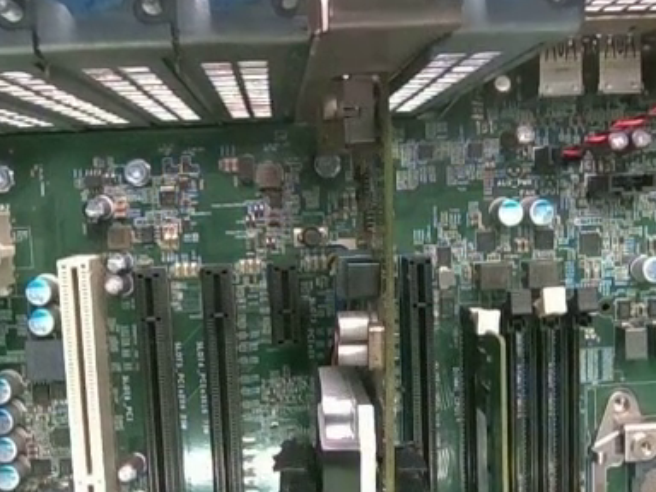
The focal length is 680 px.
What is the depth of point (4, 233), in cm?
20.0
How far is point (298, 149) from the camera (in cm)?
21.0
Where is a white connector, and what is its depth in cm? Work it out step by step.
Location: (81, 274)
Edges: (66, 400), (112, 396)
Size in pixels = √((112 − 66)² + (400 − 396)²) = 46 px
Real size ≈ 1.4 cm
Depth = focal length × real size / size in pixels = 680 × 1.4 / 46 = 20.7 cm
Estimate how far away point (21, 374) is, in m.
0.210
